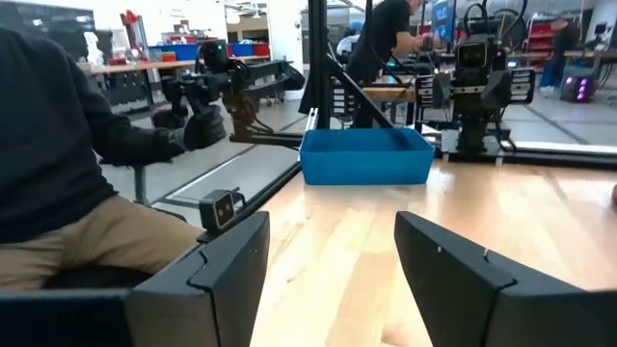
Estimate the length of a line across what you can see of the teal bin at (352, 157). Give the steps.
Real size ≈ 24.4 cm
Edge pixels: (300, 156), (433, 156)
Size in pixels = 433 − 300 = 133 px
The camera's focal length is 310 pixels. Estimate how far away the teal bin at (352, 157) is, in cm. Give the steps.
Distance from the camera = focal length × real size / size in pixels = 310 × 24.4 / 133 = 56.9 cm
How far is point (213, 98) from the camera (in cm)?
82.2
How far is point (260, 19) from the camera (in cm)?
547.5
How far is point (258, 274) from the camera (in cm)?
8.9
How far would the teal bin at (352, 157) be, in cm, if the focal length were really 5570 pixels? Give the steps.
Distance from the camera = focal length × real size / size in pixels = 5570 × 24.4 / 133 = 1021.9 cm
